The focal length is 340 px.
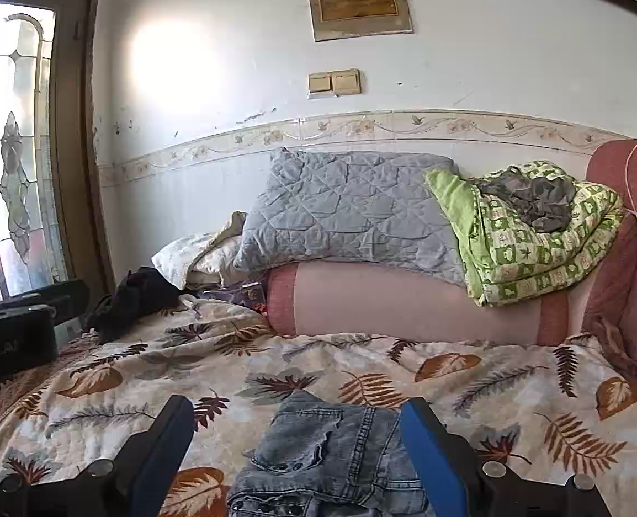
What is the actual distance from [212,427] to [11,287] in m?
1.022

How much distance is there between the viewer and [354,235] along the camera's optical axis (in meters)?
0.805

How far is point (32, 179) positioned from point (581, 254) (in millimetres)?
1752

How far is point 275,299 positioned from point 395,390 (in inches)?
17.15

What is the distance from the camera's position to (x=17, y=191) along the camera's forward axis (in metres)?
0.873

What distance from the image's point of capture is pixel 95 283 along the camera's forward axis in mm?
1251

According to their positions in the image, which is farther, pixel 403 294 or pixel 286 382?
pixel 403 294

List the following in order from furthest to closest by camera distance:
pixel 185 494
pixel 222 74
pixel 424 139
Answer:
1. pixel 222 74
2. pixel 424 139
3. pixel 185 494

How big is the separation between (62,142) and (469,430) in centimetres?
162.2

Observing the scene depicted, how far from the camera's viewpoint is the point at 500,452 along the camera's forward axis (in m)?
0.379

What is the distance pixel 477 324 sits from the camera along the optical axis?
0.725m

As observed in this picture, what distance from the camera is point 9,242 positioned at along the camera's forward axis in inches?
33.25

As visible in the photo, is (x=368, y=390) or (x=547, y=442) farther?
(x=368, y=390)

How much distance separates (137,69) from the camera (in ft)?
3.882

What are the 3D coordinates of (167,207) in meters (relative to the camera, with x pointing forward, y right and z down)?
(1.279, -0.607, -0.225)

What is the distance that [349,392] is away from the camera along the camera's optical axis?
576mm

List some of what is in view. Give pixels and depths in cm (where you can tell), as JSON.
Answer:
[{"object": "pink bolster", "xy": [399, 305], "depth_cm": 78.7}, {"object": "bed", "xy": [633, 507]}]

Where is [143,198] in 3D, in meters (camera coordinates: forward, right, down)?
(1.306, -0.738, -0.280)
